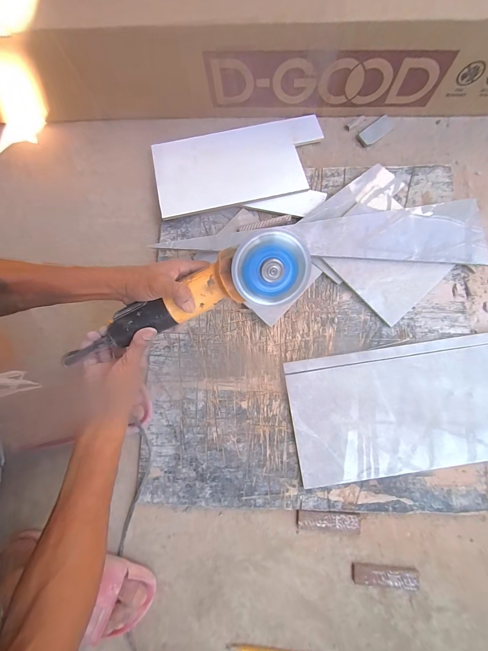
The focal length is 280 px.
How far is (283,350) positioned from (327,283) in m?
0.150

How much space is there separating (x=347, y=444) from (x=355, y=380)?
0.344ft

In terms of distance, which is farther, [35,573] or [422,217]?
[422,217]

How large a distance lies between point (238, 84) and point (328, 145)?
216mm

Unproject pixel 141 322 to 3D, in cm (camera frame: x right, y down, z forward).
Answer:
(-13.5, -0.4, 38.2)

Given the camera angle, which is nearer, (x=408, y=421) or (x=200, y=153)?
(x=408, y=421)

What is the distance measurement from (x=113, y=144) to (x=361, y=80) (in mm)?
535

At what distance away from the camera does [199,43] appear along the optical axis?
47.7 centimetres

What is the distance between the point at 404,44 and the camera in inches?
17.59

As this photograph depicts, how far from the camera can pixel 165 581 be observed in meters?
0.453

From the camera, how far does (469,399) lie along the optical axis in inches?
17.56

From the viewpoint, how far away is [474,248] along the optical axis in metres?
0.478

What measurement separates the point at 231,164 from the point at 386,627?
0.842 meters

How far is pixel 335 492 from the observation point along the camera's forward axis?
455 millimetres

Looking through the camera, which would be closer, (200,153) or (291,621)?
(291,621)

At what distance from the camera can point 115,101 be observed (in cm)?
61.3

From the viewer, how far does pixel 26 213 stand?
0.635 metres

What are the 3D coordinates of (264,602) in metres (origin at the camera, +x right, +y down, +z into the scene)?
(0.034, 0.435, 0.447)

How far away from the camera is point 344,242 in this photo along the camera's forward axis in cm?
49.0

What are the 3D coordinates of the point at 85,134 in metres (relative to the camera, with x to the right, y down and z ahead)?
(-0.360, -0.439, 0.655)

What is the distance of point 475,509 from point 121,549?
0.553 m
